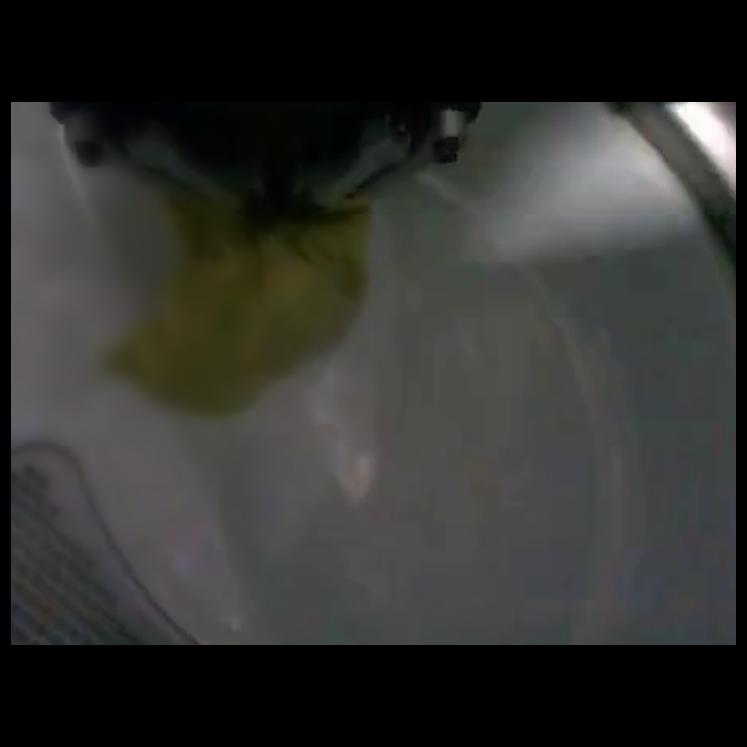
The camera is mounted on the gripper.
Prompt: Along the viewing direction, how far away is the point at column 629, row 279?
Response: 33 cm.

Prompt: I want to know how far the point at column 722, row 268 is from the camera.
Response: 32 cm.

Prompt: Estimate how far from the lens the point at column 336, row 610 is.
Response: 29 cm.

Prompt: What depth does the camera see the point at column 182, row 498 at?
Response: 30 cm.

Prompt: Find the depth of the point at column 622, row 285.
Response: 33 cm.

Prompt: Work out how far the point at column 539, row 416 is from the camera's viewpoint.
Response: 33 cm.

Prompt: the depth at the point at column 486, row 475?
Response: 32 cm.

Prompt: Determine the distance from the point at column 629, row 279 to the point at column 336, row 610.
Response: 25 cm.

